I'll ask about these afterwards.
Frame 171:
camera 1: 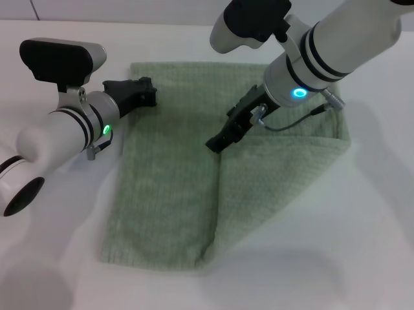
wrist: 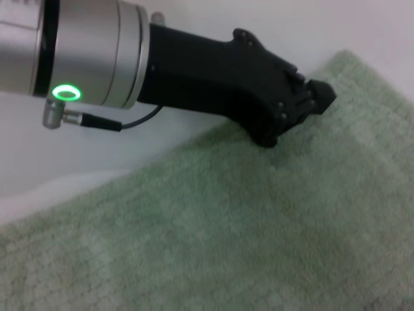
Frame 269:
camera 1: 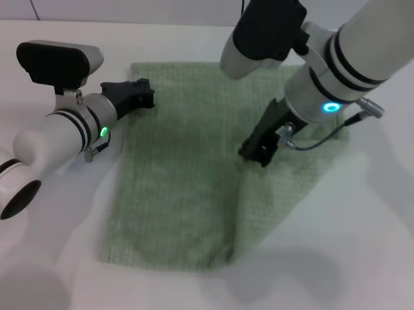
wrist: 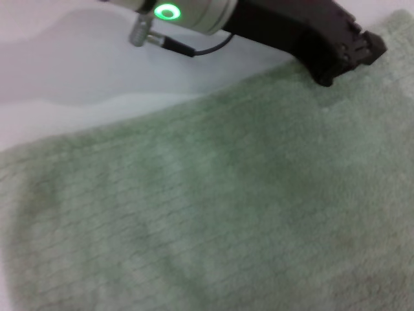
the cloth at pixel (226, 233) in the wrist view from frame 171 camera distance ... 252mm
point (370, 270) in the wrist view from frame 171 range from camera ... 240mm
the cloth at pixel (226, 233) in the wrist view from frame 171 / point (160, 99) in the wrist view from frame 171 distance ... 95mm
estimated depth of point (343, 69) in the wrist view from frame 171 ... 320mm
